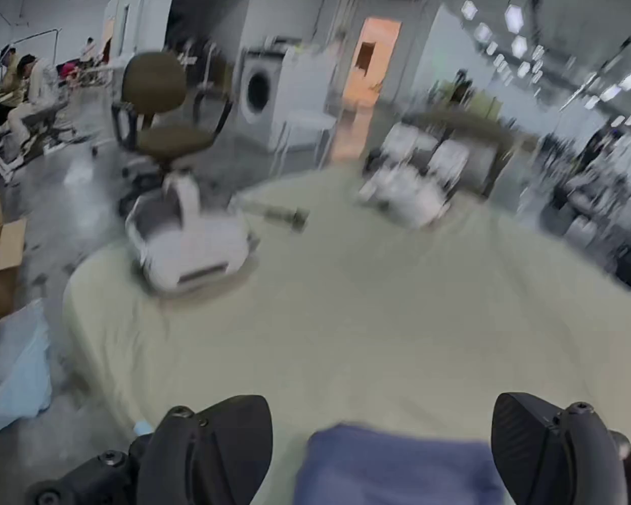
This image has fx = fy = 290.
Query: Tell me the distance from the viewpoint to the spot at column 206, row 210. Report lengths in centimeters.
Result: approx. 41.8 cm
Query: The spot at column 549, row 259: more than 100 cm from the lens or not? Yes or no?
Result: no
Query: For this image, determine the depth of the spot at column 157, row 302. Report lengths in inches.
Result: approx. 15.4 in
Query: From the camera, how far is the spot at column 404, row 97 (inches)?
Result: approx. 245.4 in
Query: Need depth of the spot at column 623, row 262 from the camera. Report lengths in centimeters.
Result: approx. 152.3 cm
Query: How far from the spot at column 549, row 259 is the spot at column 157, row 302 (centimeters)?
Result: approx. 99.7 cm
